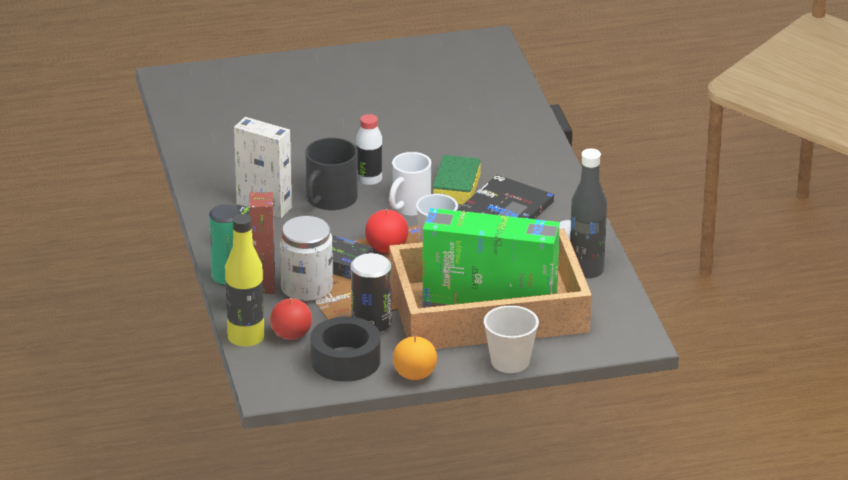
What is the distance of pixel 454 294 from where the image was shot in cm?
512.9

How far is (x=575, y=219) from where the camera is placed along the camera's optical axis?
5.193m

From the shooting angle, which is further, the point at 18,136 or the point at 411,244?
the point at 18,136

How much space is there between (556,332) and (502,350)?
14.5cm

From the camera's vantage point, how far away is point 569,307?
5.078m

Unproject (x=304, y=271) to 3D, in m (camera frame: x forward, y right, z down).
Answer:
(5.144, -0.198, 0.052)

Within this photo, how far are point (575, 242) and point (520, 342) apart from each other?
0.994 ft

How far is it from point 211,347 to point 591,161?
146.4 cm

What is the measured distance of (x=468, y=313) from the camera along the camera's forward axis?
5.047m

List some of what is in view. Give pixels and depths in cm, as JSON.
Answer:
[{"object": "jar", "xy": [306, 258], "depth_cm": 512.9}, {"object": "mug", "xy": [410, 182], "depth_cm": 536.7}]

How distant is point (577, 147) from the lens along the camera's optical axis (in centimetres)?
700.2

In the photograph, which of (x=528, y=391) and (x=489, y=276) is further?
(x=528, y=391)

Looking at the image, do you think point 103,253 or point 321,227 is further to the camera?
point 103,253

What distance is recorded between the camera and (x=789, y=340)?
6.392 m

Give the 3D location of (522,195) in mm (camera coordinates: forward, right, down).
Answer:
(5425, 172, -78)

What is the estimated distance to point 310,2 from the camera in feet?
24.742

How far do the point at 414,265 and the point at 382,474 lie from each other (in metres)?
0.915

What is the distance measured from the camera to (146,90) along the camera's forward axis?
5.747 meters
